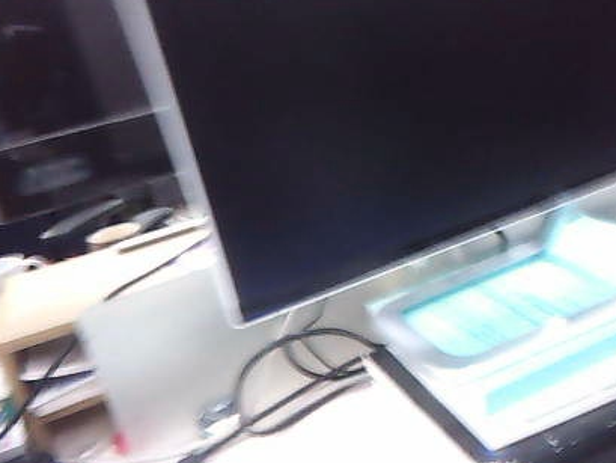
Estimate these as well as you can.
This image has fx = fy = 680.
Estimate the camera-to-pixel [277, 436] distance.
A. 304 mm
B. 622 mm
B
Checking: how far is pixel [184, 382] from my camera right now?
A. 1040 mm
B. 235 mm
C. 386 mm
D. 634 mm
D
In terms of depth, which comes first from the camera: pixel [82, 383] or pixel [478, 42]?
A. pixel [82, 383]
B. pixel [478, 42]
B
